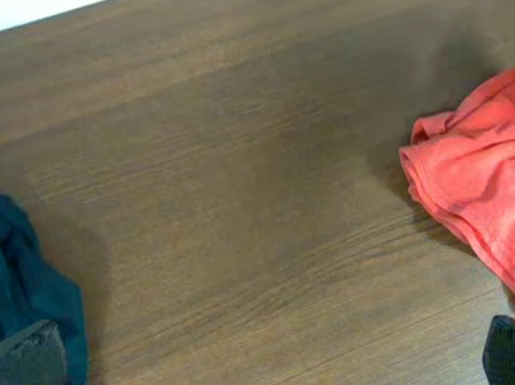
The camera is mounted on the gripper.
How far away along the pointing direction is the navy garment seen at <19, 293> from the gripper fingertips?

23.0cm

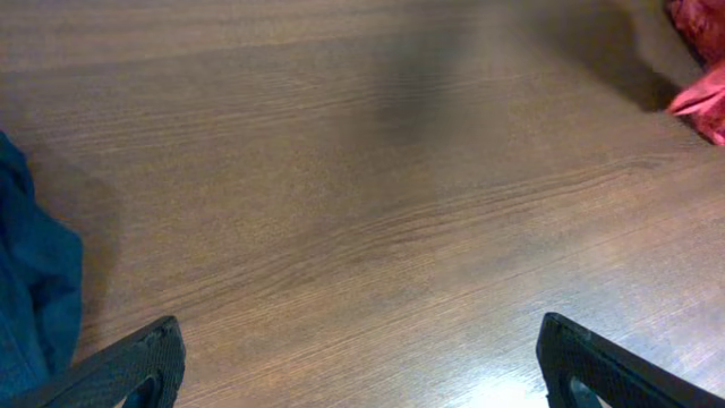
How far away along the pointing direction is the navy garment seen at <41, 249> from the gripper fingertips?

16.0cm

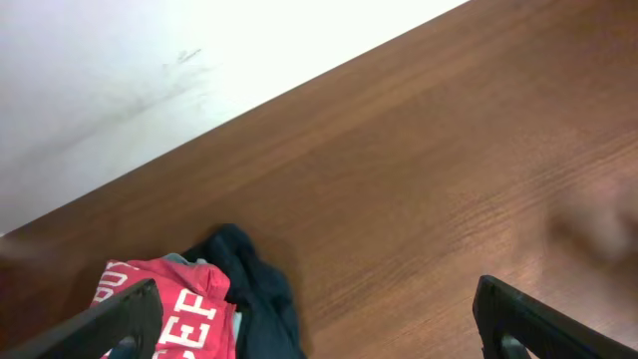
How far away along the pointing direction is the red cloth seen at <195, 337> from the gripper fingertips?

20.1cm

